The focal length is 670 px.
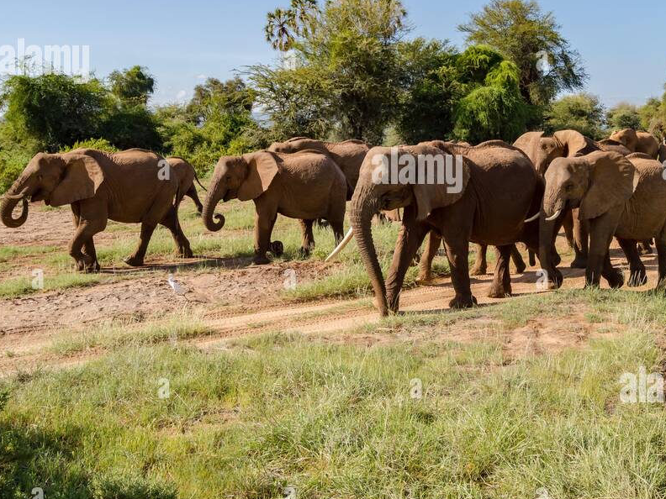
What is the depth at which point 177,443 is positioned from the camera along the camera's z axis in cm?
574

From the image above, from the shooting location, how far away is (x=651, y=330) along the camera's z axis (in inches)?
314

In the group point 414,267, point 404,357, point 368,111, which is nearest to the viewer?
point 404,357

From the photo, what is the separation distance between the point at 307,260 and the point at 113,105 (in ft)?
99.1

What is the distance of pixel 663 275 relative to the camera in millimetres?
10786

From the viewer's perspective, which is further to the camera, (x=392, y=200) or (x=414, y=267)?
(x=414, y=267)

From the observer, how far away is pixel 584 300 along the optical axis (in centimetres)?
956

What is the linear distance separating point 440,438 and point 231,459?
5.34 feet

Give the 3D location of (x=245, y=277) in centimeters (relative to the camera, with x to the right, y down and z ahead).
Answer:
(-172, 55, 1370)

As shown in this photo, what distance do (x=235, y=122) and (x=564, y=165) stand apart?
110 feet

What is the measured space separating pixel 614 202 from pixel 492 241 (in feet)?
6.97

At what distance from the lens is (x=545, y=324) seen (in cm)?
869

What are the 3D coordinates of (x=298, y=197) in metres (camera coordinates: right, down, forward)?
(-0.77, -1.19, 15.45)

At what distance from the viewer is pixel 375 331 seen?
30.3ft

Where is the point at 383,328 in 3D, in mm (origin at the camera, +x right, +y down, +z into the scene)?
(704, 1094, 9293)

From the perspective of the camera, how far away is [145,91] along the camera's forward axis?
64.4 m

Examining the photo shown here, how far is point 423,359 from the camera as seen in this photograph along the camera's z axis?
7.59 meters

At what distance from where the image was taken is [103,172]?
14.9 metres

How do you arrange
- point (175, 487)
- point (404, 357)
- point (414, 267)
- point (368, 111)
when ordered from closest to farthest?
point (175, 487) < point (404, 357) < point (414, 267) < point (368, 111)

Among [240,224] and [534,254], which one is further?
[240,224]

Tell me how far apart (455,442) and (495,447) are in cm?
31

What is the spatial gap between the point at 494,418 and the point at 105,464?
3054 mm
